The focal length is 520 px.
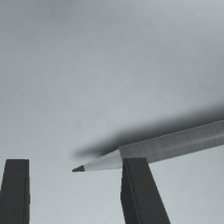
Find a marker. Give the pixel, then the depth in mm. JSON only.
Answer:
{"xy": [183, 141], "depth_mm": 271}

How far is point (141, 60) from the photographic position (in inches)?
10.15

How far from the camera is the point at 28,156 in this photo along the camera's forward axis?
0.278m

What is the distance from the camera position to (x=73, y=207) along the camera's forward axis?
0.981 feet

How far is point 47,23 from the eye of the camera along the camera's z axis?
0.242 m
